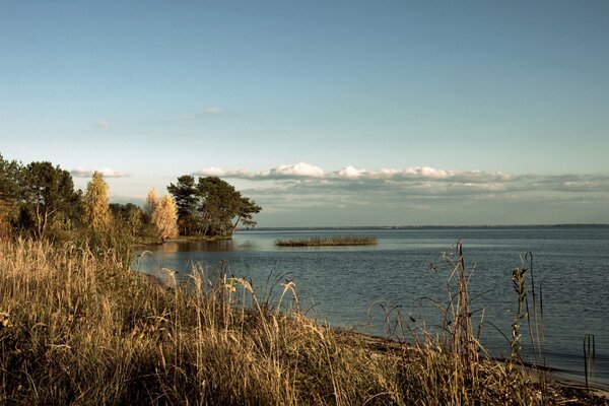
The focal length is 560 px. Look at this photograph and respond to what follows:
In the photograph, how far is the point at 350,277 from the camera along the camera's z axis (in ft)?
95.3

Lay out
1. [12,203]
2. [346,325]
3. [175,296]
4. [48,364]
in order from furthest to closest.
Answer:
[12,203]
[346,325]
[175,296]
[48,364]

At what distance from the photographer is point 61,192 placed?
60.1m

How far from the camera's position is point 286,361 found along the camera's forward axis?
592cm

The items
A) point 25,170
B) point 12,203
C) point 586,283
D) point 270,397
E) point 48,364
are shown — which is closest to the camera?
point 270,397

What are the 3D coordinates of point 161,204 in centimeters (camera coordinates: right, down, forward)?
(-1985, 21, 7775)

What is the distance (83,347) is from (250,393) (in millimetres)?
2065

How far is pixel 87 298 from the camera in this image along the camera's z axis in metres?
8.27

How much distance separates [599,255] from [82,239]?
47.8 metres

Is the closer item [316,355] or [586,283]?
[316,355]

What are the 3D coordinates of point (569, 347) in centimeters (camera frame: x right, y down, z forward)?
(594, 324, 1251)

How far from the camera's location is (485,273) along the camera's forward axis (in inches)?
1281

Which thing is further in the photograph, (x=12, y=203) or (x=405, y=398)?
(x=12, y=203)

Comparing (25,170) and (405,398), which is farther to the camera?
(25,170)

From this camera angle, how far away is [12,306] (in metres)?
7.50

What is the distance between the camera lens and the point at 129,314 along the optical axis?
8.95 meters

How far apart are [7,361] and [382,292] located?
722 inches

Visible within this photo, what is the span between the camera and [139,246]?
212 ft

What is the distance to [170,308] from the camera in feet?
29.1

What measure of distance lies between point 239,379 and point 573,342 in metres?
11.0

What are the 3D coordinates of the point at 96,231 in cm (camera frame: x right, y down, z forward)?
(-663, 92, 1784)

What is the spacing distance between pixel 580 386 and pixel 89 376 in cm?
679

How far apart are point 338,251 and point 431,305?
42.0 m
